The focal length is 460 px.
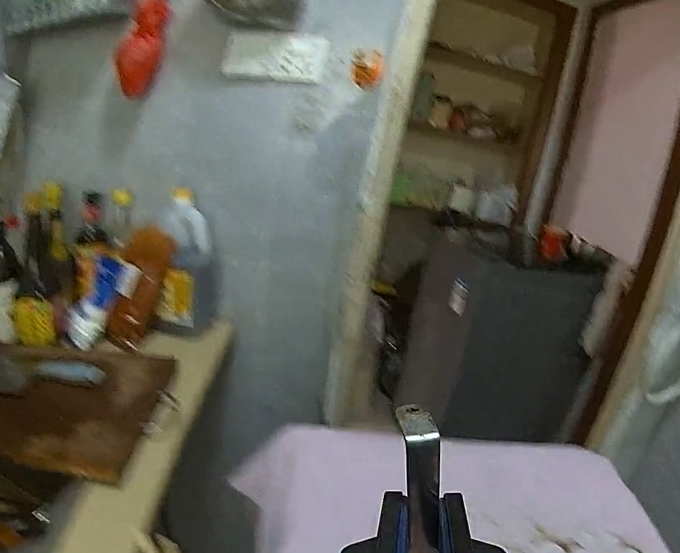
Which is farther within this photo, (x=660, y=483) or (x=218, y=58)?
(x=660, y=483)

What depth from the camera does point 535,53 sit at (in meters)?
1.916

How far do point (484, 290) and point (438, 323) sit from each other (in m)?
0.287

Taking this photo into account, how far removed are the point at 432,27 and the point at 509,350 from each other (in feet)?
5.176

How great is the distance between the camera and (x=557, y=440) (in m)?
1.400

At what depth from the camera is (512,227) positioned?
6.680ft

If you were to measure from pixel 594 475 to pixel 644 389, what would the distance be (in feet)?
1.706

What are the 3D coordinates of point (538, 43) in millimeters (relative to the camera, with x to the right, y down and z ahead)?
(898, -1235, 1930)

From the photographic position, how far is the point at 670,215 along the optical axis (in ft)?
2.893

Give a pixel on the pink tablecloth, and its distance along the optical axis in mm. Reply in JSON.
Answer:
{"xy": [540, 511], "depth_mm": 464}

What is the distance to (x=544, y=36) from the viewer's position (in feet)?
6.205

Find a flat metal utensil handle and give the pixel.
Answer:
(421, 466)

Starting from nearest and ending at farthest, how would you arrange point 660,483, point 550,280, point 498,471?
point 498,471 → point 660,483 → point 550,280

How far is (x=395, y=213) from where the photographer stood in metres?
2.116

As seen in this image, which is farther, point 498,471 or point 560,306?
point 560,306

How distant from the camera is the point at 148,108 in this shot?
761mm

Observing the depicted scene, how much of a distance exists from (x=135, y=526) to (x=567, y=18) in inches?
94.30

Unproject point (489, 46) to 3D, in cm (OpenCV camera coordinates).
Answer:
(64.8, -116.7, 195.3)

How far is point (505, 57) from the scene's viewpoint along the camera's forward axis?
1888mm
